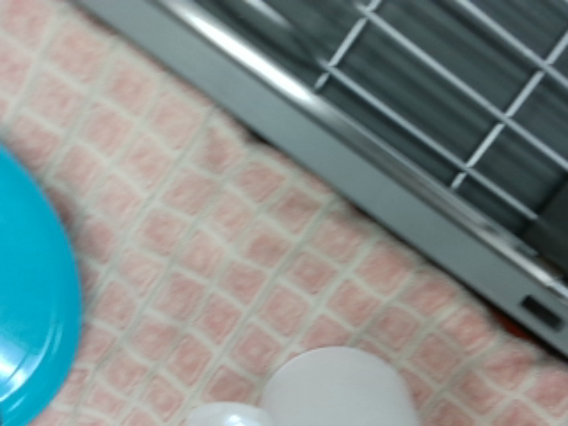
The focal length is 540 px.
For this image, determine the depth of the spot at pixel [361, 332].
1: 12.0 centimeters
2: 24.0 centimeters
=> 2: 24.0 centimeters
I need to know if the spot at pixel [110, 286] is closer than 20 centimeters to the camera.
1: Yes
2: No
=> 2: No
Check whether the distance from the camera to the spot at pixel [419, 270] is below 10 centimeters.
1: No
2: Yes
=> 1: No
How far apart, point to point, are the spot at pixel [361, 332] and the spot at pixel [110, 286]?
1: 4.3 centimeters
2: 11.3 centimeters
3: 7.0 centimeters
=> 2: 11.3 centimeters
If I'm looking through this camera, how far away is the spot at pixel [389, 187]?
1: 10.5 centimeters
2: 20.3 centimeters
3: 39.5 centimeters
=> 2: 20.3 centimeters
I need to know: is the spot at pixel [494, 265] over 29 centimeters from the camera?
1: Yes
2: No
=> 2: No
